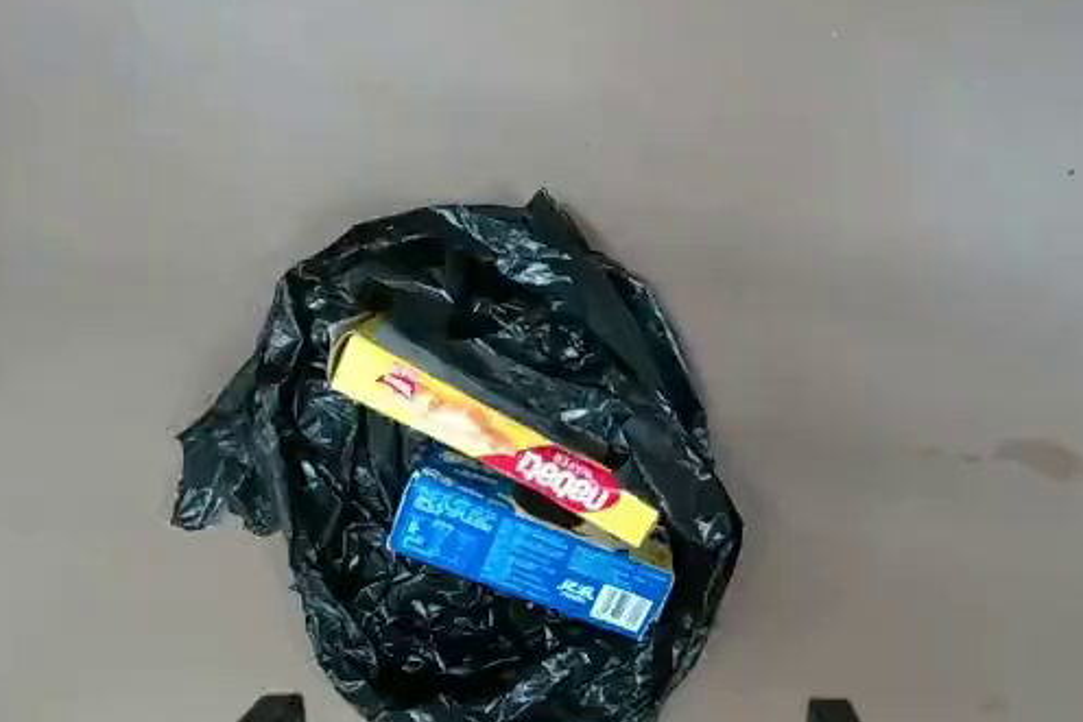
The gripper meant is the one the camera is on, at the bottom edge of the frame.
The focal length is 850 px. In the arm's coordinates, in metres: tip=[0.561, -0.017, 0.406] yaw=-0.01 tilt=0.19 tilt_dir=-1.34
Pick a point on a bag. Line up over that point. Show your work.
Bag: pixel (527, 699)
Spot straight below the gripper: (572, 343)
Error right in the picture ≈ -0.038 m
Error up in the picture ≈ -0.247 m
Picture right, in the arm's axes = (cos(yaw), sin(yaw)) = (cos(-0.01), sin(-0.01)) = (1.000, -0.010)
Picture up, in the arm's axes = (-sin(yaw), cos(yaw)) = (0.010, 1.000)
Move = error right * picture right + error up * picture up = -0.038 * (1.000, -0.010) + (-0.247) * (0.010, 1.000) = (-0.040, -0.247) m
New position = tip + move = (0.561, -0.017) + (-0.040, -0.247) = (0.521, -0.264) m
Distance to move = sqrt((-0.040)^2 + (-0.247)^2) = 0.250 m
Lined up to begin with (within 0.02 m)? 0.250 >= 0.02, so no
